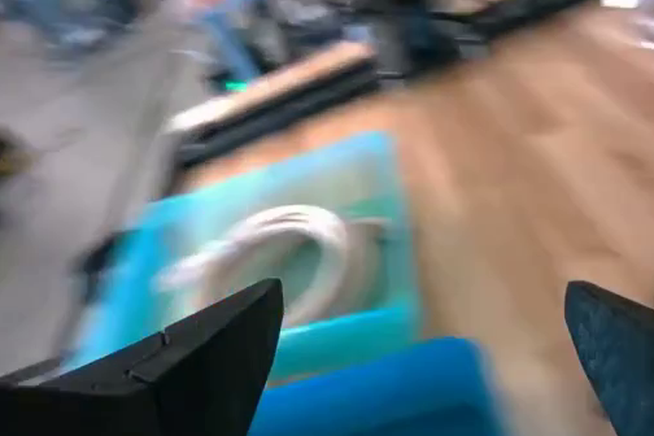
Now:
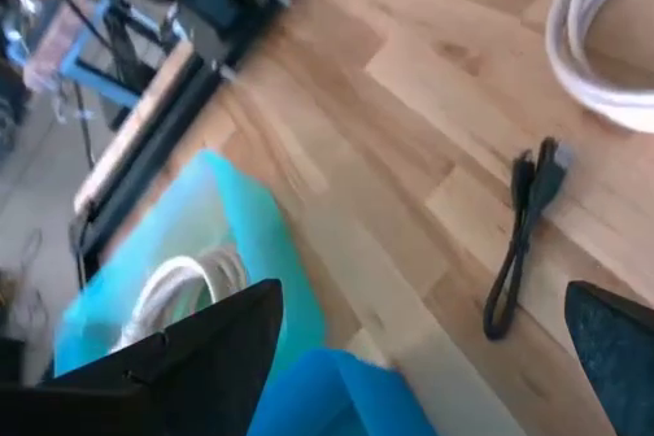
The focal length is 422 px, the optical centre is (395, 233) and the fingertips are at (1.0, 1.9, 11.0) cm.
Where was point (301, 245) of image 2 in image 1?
[421, 251]
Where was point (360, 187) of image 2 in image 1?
[499, 231]
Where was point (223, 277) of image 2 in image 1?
[341, 241]
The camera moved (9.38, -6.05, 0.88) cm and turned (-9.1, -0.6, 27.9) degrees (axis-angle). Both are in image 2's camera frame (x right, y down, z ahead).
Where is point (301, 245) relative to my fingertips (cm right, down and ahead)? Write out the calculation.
In image 1: (421, 251)
Lens distortion: small
Without the rotation = (421, 251) rotated by (9.1, 0.6, -27.9) degrees = (415, 171)
Disparity in x = 415 - 301 = 114 px
Pixels from centre = 415 - 395 = 20 px
Depth = (focal length * move right - pixels from centre * move ahead) / disparity = (422 * 9.38 - 20 * 0.88) / 114 = (3958.36 - 17.6) / 114 = 3940.76 / 114 = 34.6 cm
Right of the camera = (x - centre x) * depth / focal length = (301 - 395) * 34.6 / 422 = -7.7 cm
Down from the camera = (y - centre y) * depth / focal length = (245 - 233) * 34.6 / 422 = 1.0 cm
Offset = (right, down, depth) - fingertips = (-7.7, 1.0, 34.6) - (1.0, 1.9, 11.0) = (-8.7, -0.9, 23.6) cm
Between the fingers? no
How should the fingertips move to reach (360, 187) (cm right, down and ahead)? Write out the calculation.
In image 1: (499, 231)
Lens distortion: small
Without the rotation = (499, 231) rotated by (9.1, 0.6, -27.9) degrees = (476, 115)
Disparity in x = 476 - 360 = 116 px
Pixels from centre = 476 - 395 = 81 px
Depth = (focal length * move right - pixels from centre * move ahead) / disparity = (422 * 9.38 - 81 * 0.88) / 116 = (3958.36 - 71.28) / 116 = 3887.08 / 116 = 33.5 cm
Right of the camera = (x - centre x) * depth / focal length = (360 - 395) * 33.5 / 422 = -2.8 cm
Down from the camera = (y - centre y) * depth / focal length = (187 - 233) * 33.5 / 422 = -3.7 cm
Offset = (right, down, depth) - fingertips = (-2.8, -3.7, 33.5) - (1.0, 1.9, 11.0) = (-3.8, -5.6, 22.5) cm
Between the fingers? no
